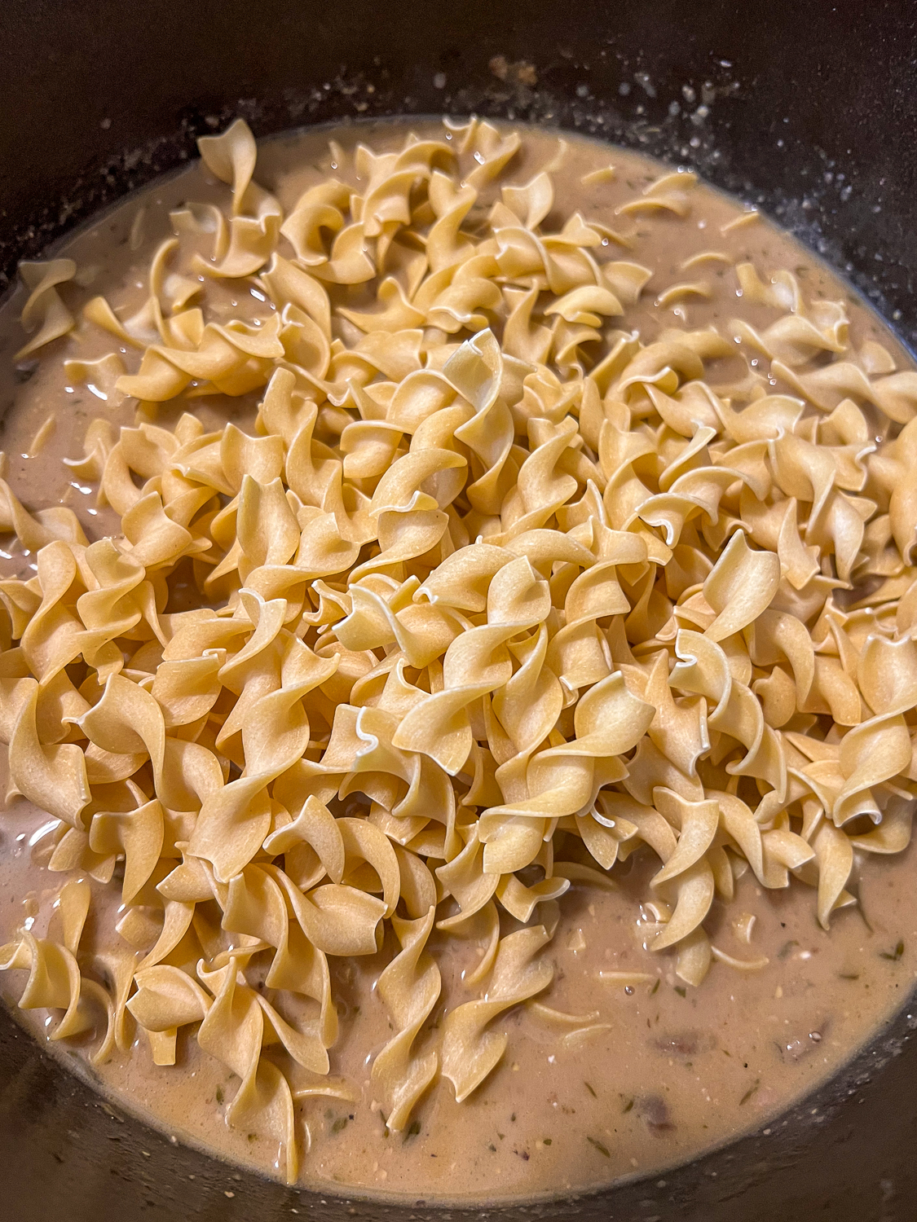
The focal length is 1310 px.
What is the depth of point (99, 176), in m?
0.341
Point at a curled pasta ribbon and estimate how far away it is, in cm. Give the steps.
Pixel: (408, 1017)
Endpoints: (396, 1129), (421, 916)
Span in pixels = sqrt((421 - 396)^2 + (1129 - 916)^2) = 214 px
Real span: about 4.2 cm
Distance = focal length * real span / span in pixels = 1310 * 4.2 / 214 = 25.7 cm
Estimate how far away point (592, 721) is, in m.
0.253
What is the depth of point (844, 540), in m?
0.287
